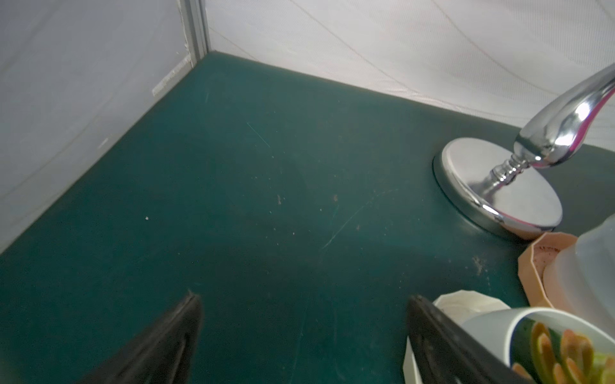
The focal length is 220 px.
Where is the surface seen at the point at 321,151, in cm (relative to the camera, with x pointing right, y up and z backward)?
(2.2, 4.1, -28.4)

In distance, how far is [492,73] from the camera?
38.3cm

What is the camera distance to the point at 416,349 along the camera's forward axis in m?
0.091

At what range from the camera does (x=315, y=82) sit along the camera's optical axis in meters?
0.396

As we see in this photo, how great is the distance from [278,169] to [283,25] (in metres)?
0.283

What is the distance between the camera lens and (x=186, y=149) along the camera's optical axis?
0.821ft

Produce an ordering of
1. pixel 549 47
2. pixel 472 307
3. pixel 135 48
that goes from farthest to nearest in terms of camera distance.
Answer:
pixel 549 47 → pixel 135 48 → pixel 472 307

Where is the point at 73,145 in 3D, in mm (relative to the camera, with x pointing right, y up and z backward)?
(-262, 42, -244)

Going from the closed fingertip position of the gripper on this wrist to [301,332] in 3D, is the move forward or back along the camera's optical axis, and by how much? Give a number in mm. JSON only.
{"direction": "forward", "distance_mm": 65}

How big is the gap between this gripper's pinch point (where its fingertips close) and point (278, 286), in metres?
0.089

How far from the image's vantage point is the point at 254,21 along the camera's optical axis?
1.280ft

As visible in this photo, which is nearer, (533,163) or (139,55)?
(533,163)

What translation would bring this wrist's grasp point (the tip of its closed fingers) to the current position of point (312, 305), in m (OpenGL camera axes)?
(0.006, -0.039, -0.077)

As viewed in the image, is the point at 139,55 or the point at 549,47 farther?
the point at 549,47

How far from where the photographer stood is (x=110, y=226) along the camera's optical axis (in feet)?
0.607

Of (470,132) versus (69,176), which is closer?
(69,176)

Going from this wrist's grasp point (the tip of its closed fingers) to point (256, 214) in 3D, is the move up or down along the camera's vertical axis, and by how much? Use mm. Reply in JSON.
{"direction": "up", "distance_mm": 24}

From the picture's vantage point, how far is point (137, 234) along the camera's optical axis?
18.5cm

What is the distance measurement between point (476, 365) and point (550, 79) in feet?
1.761

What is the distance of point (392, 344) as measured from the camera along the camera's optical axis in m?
0.165

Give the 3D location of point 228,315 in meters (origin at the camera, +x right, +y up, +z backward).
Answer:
(-0.056, -0.090, -0.160)

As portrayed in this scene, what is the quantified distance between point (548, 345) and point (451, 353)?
0.278 feet

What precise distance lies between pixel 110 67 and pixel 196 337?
33.1 centimetres

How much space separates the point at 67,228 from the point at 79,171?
0.116 metres

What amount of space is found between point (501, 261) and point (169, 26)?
549 millimetres

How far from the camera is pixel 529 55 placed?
35.7 cm

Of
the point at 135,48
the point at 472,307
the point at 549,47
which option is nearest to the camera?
the point at 472,307
